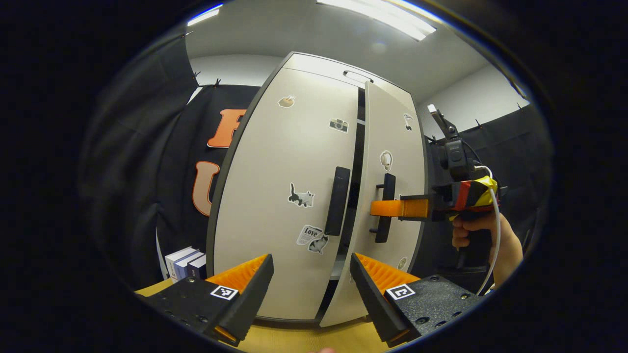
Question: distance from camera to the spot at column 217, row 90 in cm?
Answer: 78.8 centimeters.

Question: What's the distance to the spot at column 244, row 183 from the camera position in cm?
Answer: It's about 28.7 centimeters away.

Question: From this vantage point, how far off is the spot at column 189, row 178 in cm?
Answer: About 65.8 centimeters.

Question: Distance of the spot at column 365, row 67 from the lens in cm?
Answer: The depth is 153.8 centimeters.

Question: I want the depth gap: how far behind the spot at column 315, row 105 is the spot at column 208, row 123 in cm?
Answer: Roughly 36.9 centimeters.

